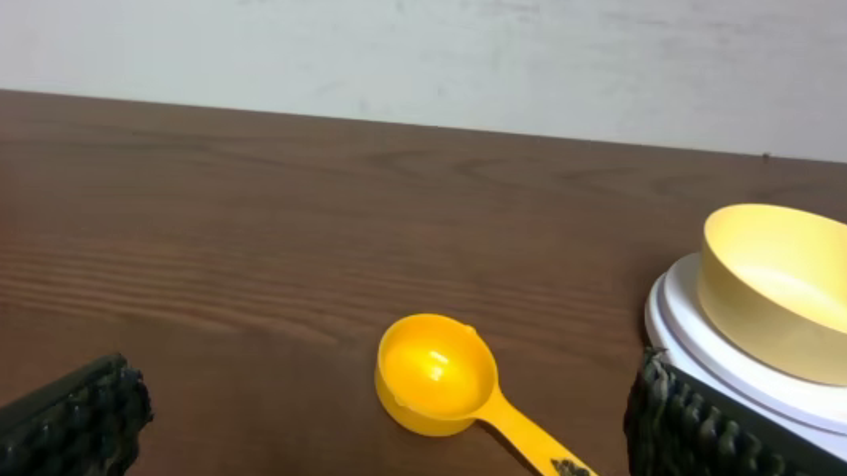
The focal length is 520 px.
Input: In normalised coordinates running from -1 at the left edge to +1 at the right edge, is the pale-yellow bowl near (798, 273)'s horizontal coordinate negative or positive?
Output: positive
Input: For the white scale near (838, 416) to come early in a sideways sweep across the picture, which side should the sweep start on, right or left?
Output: right
